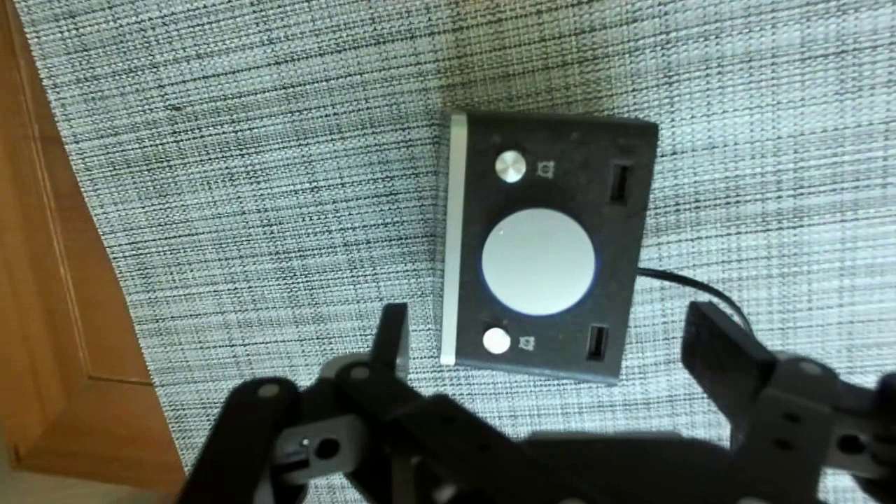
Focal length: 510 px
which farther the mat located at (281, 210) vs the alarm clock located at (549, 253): The mat
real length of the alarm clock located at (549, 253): 93 mm
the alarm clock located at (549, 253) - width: 66 mm
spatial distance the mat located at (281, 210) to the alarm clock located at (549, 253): 146 mm
